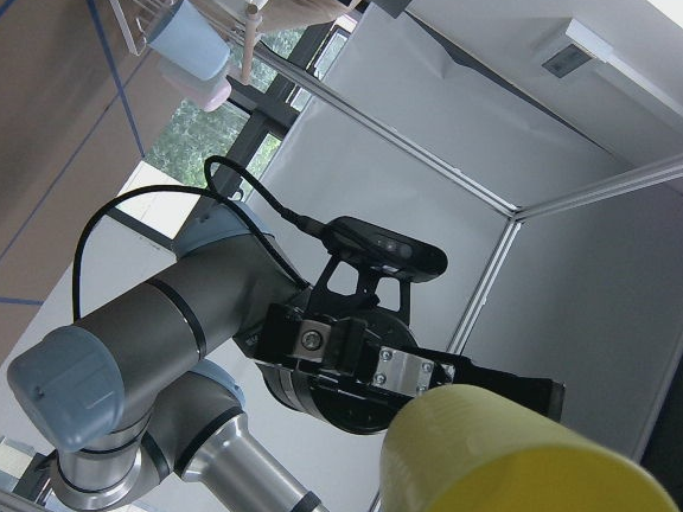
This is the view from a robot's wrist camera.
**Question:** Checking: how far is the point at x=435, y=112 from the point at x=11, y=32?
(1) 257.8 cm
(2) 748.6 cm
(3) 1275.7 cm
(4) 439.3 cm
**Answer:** 1

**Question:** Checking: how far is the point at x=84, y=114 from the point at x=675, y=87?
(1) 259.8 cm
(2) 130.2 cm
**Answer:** 1

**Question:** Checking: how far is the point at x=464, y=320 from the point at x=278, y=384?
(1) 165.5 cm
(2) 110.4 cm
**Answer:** 2

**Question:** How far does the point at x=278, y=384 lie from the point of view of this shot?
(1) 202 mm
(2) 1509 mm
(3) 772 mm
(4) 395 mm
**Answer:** 4

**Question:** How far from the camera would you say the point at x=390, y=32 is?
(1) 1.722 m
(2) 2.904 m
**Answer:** 2

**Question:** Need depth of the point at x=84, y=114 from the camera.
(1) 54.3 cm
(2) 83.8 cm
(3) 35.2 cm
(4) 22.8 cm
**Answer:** 2

